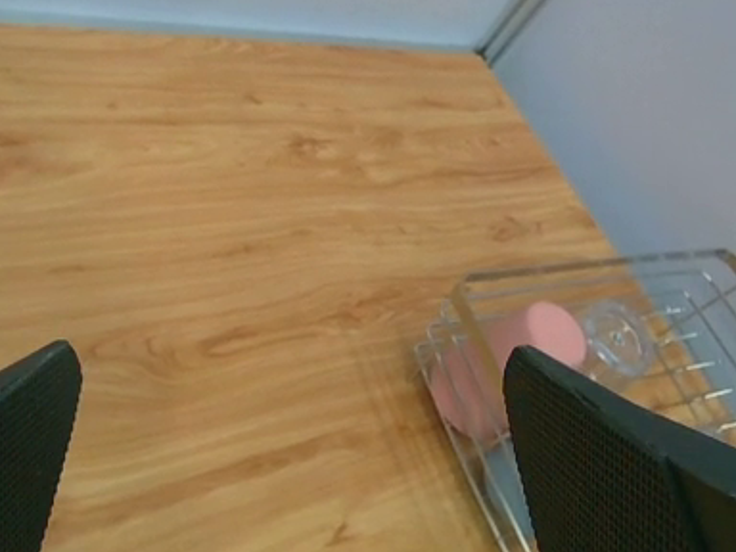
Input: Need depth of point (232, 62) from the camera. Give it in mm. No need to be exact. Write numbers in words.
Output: Seven hundred fifty-one millimetres.
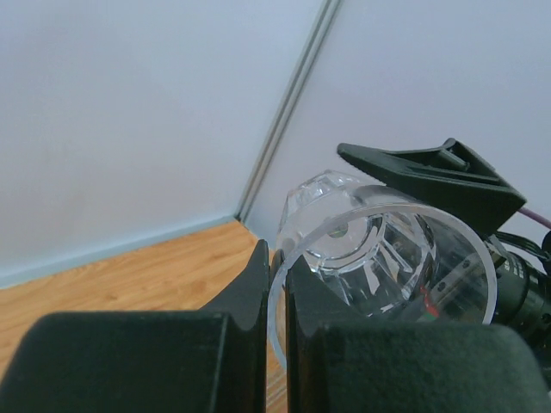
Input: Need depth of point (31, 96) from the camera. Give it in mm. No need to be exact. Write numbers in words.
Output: Four hundred fifteen millimetres.
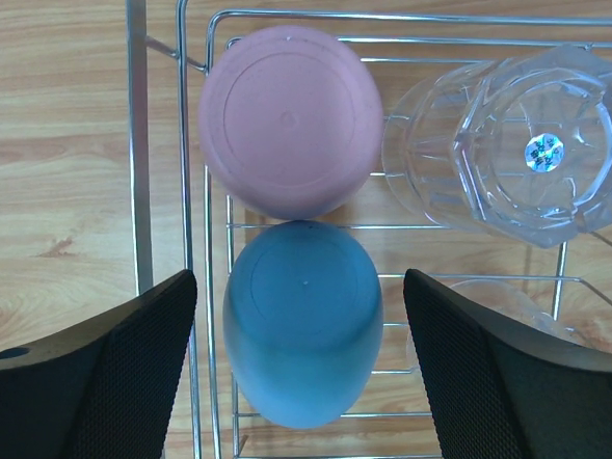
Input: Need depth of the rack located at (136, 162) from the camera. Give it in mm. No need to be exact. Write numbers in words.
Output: One hundred thirty-four millimetres.
